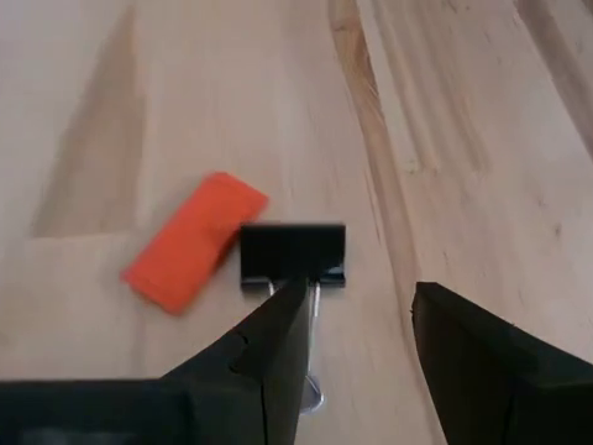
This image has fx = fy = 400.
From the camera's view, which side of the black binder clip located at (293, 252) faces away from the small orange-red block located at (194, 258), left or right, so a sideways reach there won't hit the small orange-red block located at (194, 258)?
right

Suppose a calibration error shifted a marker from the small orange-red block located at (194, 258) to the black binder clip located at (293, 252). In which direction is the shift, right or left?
right

